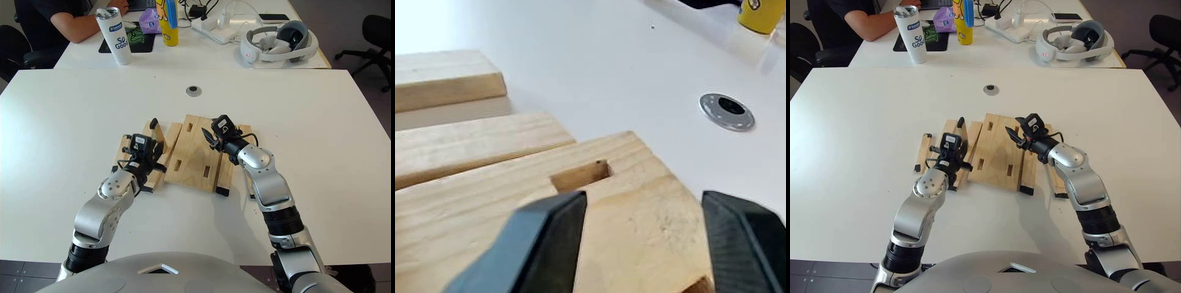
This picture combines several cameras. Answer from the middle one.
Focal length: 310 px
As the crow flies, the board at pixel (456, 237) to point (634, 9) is 412 mm.
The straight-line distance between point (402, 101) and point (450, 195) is 98 mm.
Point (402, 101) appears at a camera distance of 212 mm.
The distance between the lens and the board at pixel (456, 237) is 129 mm.
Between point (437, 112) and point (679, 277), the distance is 182 mm.
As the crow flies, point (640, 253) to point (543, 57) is 217 mm.
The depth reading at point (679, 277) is 128 mm.
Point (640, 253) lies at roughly 134 mm from the camera.
